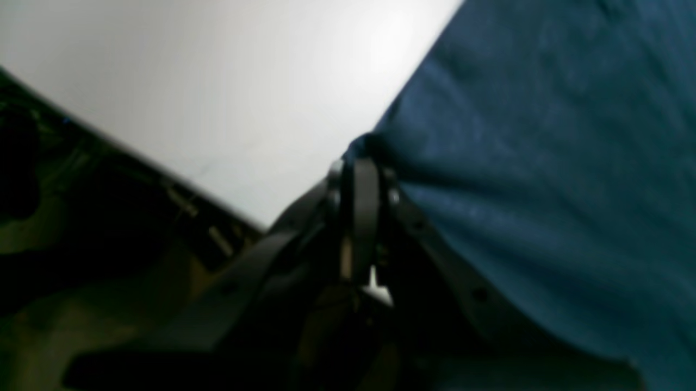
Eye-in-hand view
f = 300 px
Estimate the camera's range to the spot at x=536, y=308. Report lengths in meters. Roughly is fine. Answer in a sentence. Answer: Looking through the camera, the spot at x=536, y=308 is about 0.15 m away.
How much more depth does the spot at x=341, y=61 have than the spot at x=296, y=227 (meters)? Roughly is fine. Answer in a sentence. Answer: The spot at x=341, y=61 sits deeper in the scene than the spot at x=296, y=227, by 0.06 m.
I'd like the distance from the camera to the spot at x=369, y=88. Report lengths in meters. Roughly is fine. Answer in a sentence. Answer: The camera is separated from the spot at x=369, y=88 by 0.15 m.
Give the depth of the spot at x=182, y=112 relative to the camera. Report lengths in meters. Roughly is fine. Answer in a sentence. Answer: Looking through the camera, the spot at x=182, y=112 is about 0.13 m away.
